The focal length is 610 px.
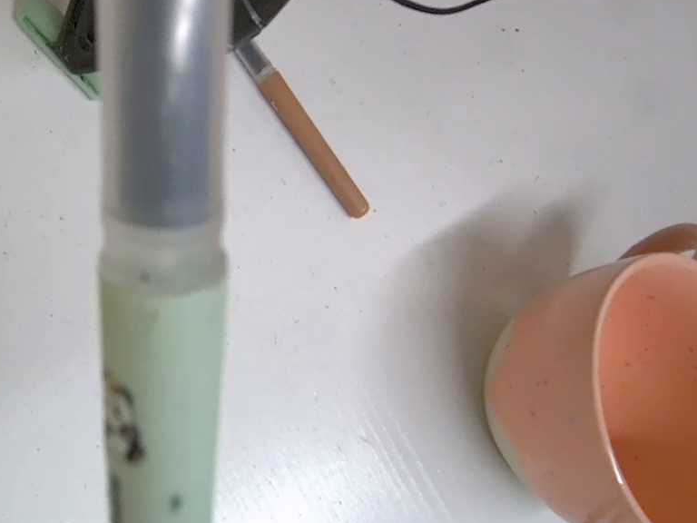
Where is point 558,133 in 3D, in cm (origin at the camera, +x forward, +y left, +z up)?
(42.0, -11.8, 7.4)

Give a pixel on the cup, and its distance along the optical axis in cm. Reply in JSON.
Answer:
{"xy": [535, 402], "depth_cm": 29.1}

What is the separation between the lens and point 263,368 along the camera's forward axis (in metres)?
0.28

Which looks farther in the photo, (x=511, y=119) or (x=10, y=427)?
(x=511, y=119)

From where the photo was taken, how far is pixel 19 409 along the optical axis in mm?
212

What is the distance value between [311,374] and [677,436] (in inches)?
7.12

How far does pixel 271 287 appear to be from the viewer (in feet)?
0.94

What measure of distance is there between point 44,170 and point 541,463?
23.8 centimetres

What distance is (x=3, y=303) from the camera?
0.705 feet

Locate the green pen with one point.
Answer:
(162,402)

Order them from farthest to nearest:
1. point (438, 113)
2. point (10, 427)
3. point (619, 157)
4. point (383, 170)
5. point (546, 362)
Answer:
1. point (619, 157)
2. point (438, 113)
3. point (383, 170)
4. point (546, 362)
5. point (10, 427)

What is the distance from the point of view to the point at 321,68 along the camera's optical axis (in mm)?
330

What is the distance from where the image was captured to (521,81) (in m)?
0.41

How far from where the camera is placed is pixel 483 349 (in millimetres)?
351

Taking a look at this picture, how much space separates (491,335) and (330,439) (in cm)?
11.0

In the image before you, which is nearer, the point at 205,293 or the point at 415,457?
the point at 205,293

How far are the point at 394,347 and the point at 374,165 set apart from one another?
0.288 ft

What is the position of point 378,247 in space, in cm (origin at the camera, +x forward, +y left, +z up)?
(32.7, -1.2, 0.7)

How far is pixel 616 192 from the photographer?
1.433 ft
